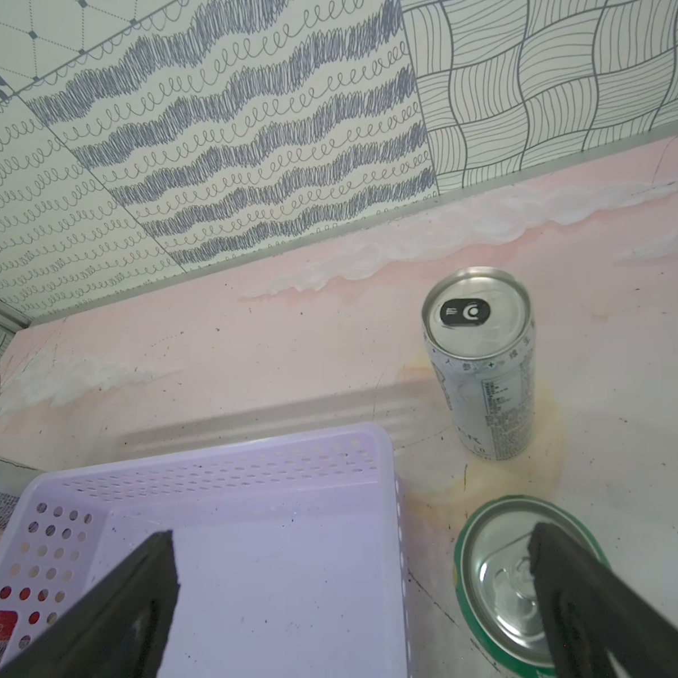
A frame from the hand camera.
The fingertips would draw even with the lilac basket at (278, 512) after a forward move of 6.5 inches.
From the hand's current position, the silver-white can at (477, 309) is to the right.
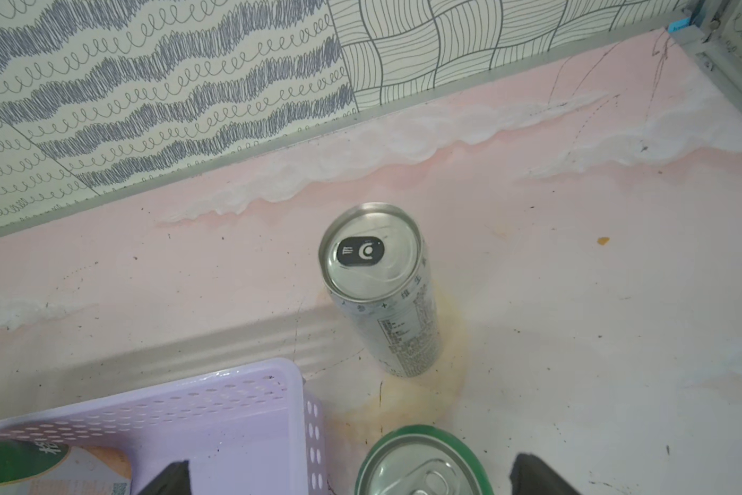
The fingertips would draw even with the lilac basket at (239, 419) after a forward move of 6.4 inches.
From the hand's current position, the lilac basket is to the left.
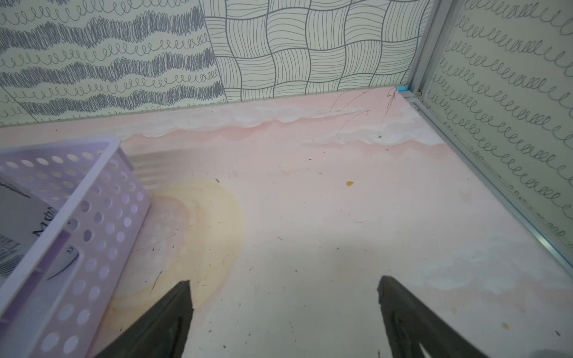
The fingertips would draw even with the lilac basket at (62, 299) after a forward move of 0.8 inches.
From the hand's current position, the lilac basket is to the left.
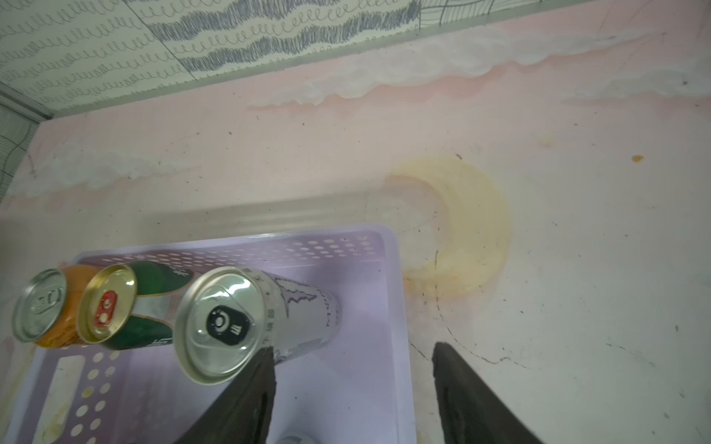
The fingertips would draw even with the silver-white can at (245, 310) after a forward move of 1.3 inches.
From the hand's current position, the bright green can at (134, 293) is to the left.
